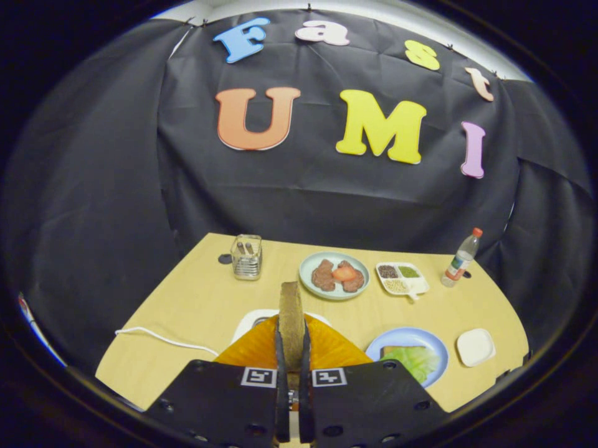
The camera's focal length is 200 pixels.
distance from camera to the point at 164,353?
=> ~242 mm.
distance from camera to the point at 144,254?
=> ~623 mm.
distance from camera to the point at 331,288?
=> ~502 mm.
